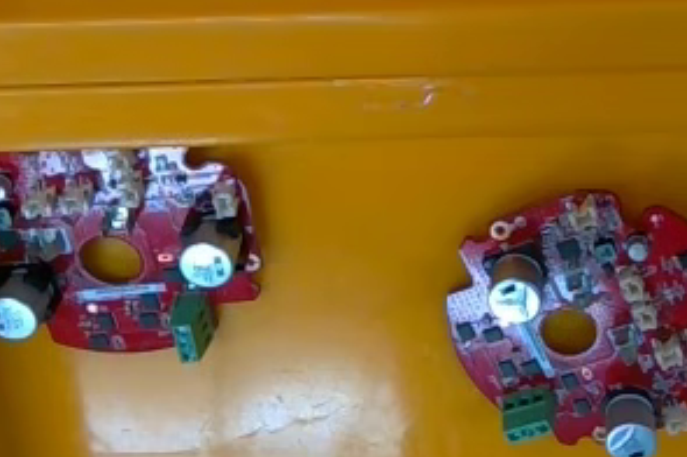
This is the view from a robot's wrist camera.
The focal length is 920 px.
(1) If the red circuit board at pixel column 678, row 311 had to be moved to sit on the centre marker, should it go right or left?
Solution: left
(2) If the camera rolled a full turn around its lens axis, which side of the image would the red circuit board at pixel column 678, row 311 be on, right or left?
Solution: right
